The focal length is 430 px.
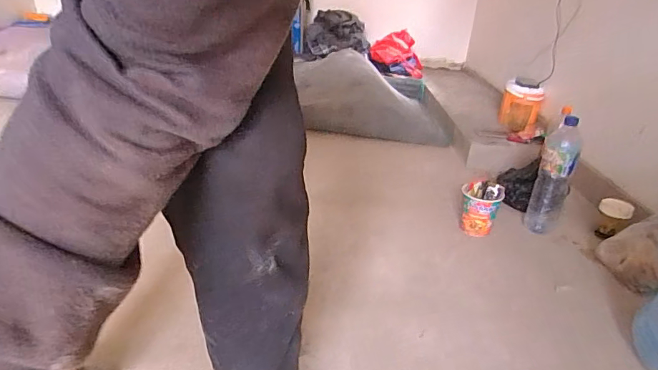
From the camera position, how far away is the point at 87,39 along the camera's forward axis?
0.721 ft

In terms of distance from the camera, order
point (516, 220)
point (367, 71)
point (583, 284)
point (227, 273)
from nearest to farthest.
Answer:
1. point (227, 273)
2. point (583, 284)
3. point (516, 220)
4. point (367, 71)

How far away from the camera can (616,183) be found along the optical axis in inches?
45.40

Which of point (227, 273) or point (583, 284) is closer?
point (227, 273)

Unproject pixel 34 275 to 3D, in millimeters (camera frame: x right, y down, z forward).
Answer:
(-129, 41, 199)

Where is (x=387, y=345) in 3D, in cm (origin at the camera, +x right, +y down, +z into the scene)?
(10.5, 28.6, 73.5)

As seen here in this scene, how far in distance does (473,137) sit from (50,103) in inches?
59.32

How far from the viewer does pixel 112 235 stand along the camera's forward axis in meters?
0.225

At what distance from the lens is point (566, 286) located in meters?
0.888

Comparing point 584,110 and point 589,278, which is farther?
point 584,110

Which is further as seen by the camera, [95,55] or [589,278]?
[589,278]

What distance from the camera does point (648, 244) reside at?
88.6cm

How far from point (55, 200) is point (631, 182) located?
1313 millimetres

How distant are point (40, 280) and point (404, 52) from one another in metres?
2.473

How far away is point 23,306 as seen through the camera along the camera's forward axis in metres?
0.196

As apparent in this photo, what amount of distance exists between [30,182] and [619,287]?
1.013m

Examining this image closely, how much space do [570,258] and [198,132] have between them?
99.6 cm

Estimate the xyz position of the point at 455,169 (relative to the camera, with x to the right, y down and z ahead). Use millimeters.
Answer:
(474, -56, 1560)

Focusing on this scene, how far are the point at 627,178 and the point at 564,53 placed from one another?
565mm

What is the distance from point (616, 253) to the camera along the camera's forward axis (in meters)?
0.929

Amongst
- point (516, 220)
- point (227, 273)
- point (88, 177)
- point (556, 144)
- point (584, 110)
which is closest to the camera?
point (88, 177)

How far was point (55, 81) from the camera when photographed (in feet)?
0.742

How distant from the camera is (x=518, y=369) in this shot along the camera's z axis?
26.41 inches
